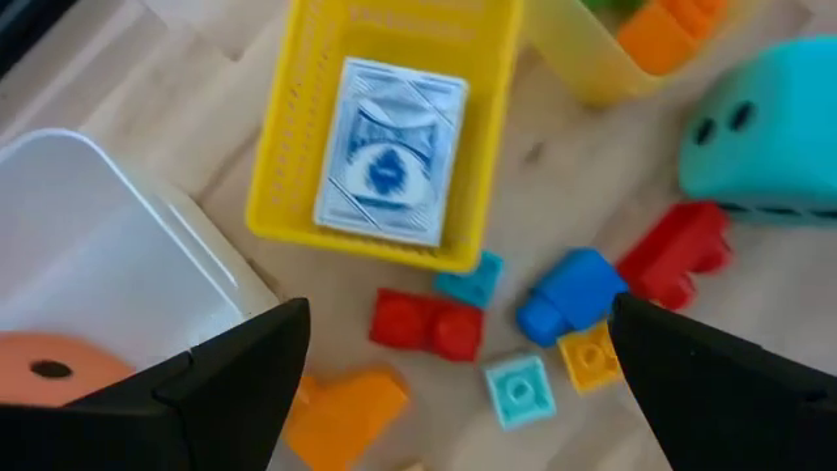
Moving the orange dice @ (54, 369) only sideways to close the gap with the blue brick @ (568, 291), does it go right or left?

right

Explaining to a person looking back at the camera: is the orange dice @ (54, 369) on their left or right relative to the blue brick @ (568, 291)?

right

